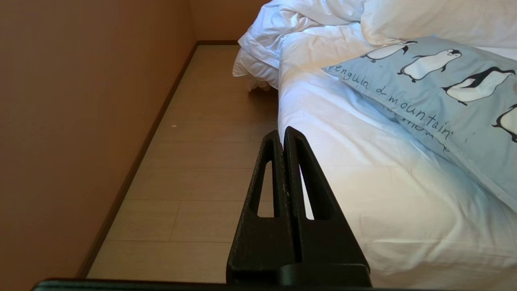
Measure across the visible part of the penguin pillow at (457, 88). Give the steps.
Real size ≈ 23.5 cm
Opposite edges: (419, 141), (485, 51)
Apparent size = √((485 − 419)² + (141 − 51)²) = 112 px
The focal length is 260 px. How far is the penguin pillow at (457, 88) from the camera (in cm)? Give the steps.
Distance = focal length × real size / apparent size = 260 × 23.5 / 112 = 54.6 cm
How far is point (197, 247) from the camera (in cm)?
104.7
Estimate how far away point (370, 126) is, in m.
0.636
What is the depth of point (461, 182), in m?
0.503
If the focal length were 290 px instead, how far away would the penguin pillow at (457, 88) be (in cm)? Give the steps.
Distance = focal length × real size / apparent size = 290 × 23.5 / 112 = 60.8 cm
